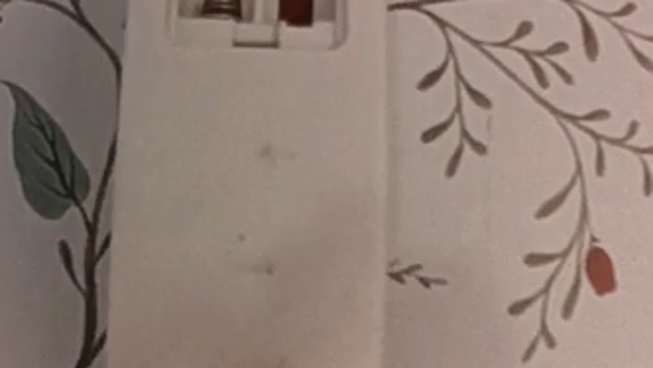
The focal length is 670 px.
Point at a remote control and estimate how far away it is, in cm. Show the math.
Location: (244, 288)
Endpoints: (116, 177), (386, 188)
Size in pixels = sqrt((386 - 116)^2 + (188 - 177)^2) = 270 px
Physical size: about 3.4 cm
Depth = focal length * physical size / size in pixels = 670 * 3.4 / 270 = 8.4 cm
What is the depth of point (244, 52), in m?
0.087
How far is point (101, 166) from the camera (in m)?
0.135
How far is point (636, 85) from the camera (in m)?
0.131
